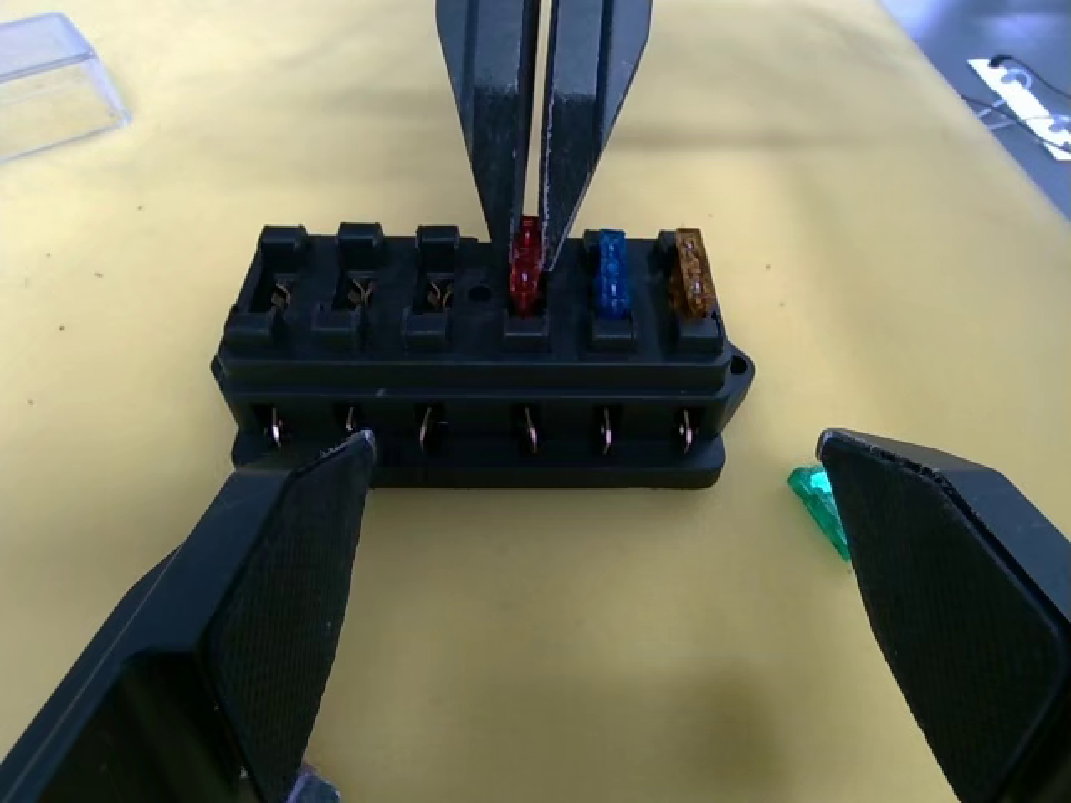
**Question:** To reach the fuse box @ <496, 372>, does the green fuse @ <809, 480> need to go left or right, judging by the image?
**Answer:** left

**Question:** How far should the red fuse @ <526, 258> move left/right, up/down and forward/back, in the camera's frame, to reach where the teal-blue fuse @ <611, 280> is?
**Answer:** 0.6 inches right; 0.1 inches down; 0.1 inches forward

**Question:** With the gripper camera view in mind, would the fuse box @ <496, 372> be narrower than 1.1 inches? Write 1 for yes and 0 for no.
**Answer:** 0

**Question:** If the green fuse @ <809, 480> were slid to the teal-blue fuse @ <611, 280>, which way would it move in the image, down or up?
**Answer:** up

